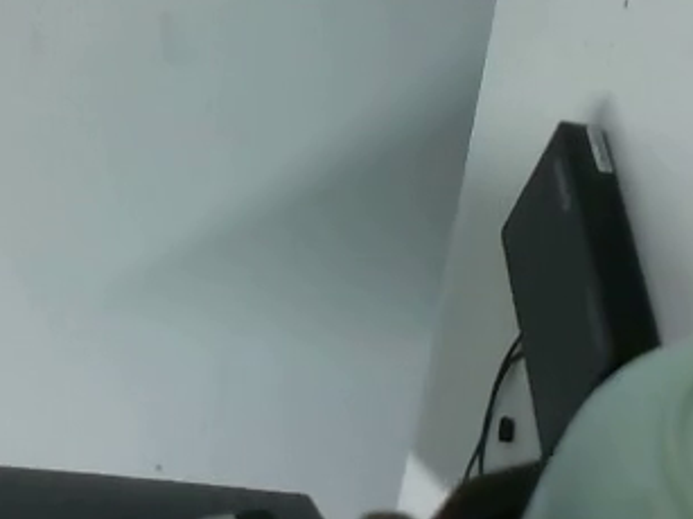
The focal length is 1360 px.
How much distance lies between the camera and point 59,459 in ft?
4.28

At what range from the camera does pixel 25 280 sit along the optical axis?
1246 mm

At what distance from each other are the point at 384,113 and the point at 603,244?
438 mm

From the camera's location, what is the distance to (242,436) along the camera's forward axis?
1.34 m

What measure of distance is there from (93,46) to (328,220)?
0.909 feet

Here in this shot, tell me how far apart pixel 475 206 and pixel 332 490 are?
349mm

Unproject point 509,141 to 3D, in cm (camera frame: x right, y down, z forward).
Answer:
(13.7, -10.0, 115.9)

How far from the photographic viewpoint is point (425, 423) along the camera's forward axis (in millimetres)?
1293

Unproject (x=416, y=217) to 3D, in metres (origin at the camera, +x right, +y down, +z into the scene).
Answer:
(0.068, -0.041, 1.323)

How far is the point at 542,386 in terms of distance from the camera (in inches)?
36.59

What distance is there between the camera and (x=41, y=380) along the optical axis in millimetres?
1278

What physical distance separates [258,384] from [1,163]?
33.1cm

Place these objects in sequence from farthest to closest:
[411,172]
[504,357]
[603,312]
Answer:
[411,172] → [504,357] → [603,312]

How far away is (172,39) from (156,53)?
1.9 cm

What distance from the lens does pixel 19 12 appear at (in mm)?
1175

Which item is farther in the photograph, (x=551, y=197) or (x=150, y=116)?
(x=150, y=116)

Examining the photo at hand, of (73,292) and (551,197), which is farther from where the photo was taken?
(73,292)

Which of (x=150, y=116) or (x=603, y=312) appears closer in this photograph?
(x=603, y=312)

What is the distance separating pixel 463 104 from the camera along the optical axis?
4.272ft

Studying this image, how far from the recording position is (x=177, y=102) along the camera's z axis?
1.23 metres

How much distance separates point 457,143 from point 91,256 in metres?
0.36

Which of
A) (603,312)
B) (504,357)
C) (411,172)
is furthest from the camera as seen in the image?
(411,172)

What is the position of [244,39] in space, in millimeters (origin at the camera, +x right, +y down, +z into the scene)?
(-92, -201, 1233)
